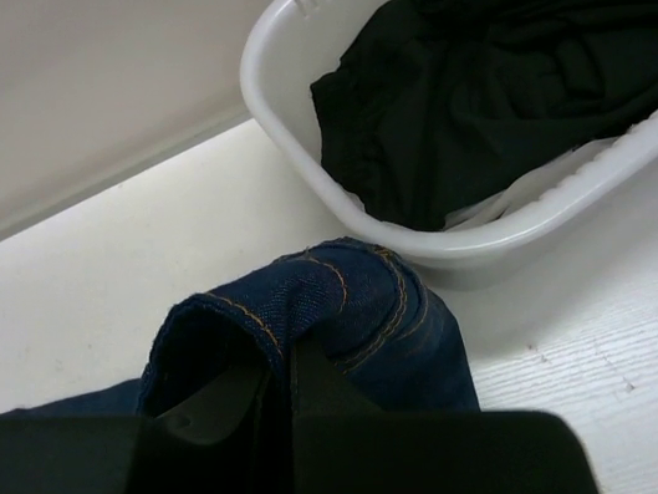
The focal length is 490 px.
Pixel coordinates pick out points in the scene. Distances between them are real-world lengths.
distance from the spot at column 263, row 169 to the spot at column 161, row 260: 14.7 centimeters
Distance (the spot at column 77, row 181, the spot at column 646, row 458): 64.2 centimeters
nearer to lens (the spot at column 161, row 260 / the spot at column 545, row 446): the spot at column 545, row 446
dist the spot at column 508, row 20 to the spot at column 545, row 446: 41.6 centimeters
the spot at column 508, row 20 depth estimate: 38.4 centimeters
